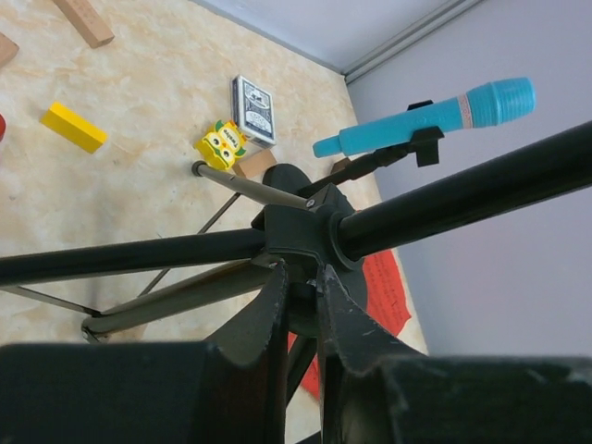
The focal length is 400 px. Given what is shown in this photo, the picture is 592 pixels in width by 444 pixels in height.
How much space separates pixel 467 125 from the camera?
0.412m

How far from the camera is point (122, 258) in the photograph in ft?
0.582

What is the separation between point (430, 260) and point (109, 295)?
0.648 m

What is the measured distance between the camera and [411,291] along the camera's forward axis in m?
0.853

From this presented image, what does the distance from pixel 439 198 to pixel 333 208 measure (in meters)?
0.048

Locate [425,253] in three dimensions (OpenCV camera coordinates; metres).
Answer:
(0.272, 0.067, 0.830)

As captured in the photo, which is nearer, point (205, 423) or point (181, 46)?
point (205, 423)

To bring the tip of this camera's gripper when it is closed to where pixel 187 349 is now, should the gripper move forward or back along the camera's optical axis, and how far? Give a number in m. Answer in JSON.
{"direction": "back", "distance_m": 0.113}

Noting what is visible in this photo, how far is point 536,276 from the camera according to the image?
702 millimetres

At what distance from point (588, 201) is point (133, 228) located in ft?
2.289

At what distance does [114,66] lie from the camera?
433mm

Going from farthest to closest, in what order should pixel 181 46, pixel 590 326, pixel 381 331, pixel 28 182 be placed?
pixel 590 326
pixel 181 46
pixel 28 182
pixel 381 331

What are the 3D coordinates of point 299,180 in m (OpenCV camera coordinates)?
(0.005, -0.061, 0.594)

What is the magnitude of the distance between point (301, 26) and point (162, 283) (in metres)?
0.558

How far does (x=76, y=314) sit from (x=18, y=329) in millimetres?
42

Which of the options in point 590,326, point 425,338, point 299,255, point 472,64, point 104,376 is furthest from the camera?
point 425,338

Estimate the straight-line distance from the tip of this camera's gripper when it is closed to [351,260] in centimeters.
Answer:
2.9

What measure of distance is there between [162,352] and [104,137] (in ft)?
1.270

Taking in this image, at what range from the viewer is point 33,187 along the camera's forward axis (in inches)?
13.22

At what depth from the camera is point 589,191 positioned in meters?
0.648

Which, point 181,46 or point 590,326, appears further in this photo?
point 590,326

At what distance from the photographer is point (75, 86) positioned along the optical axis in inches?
15.45

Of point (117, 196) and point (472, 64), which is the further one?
point (472, 64)

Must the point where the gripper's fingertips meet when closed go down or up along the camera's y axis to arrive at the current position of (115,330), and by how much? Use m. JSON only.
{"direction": "down", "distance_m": 0.061}

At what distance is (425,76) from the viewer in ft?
2.696

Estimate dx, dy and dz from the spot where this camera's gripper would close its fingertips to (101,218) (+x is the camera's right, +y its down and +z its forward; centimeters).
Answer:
(-18.2, -2.2, 22.1)

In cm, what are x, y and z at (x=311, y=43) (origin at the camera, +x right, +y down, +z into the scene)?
(3.1, -35.5, 79.0)
